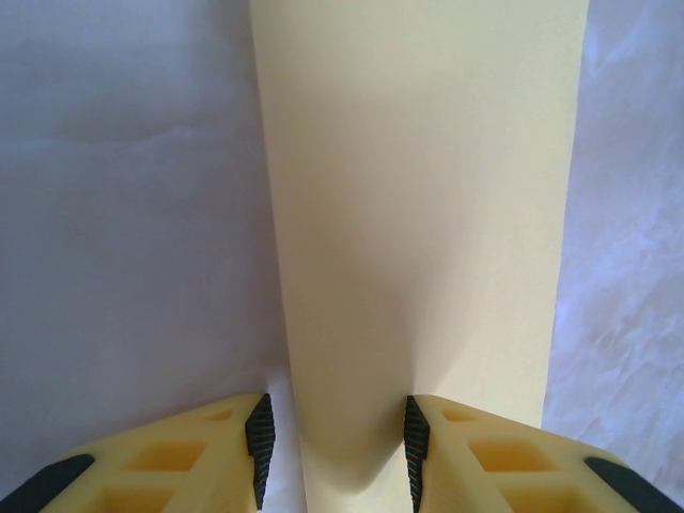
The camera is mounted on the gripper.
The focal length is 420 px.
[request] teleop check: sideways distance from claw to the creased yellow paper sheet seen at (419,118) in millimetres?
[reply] right by 17 mm
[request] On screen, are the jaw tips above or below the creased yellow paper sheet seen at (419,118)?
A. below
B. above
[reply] A
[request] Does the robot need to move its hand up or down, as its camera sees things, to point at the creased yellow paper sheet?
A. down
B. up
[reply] B
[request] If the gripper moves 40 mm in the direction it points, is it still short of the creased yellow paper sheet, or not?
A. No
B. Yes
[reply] A
